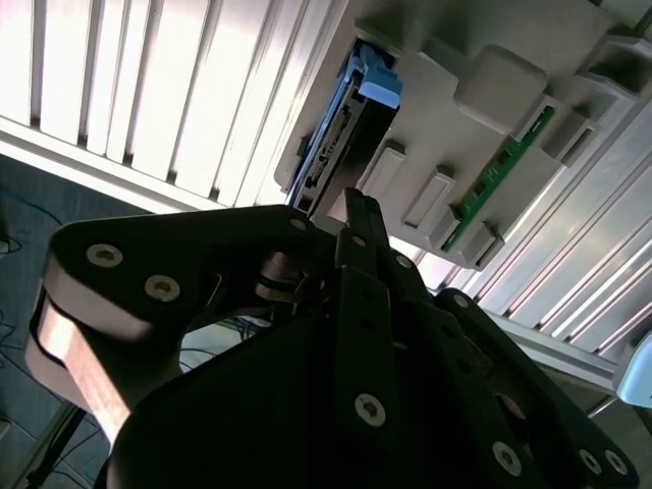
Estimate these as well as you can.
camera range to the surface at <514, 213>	13.7 inches.
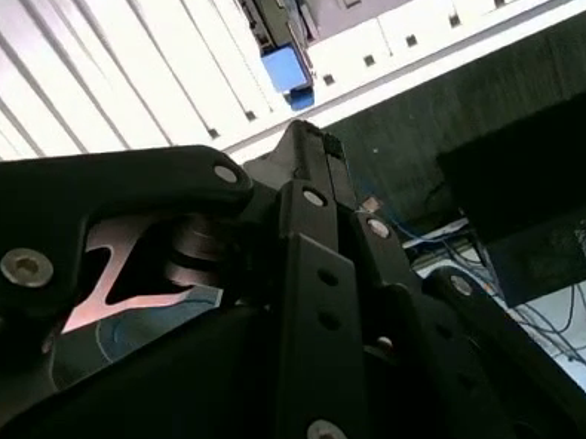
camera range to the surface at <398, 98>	57.6 inches.
